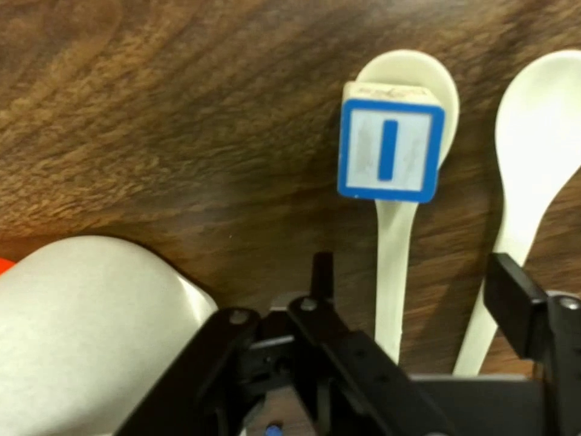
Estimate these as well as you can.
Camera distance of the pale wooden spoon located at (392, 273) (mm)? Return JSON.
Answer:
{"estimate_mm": 179}
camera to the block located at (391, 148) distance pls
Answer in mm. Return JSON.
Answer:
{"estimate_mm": 123}
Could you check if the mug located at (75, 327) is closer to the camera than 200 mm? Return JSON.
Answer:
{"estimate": true}
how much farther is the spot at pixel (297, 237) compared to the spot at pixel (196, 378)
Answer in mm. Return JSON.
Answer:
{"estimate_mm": 85}
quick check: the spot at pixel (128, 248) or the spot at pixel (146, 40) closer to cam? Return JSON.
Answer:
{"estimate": "spot at pixel (146, 40)"}
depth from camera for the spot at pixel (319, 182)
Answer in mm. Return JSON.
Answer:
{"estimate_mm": 170}
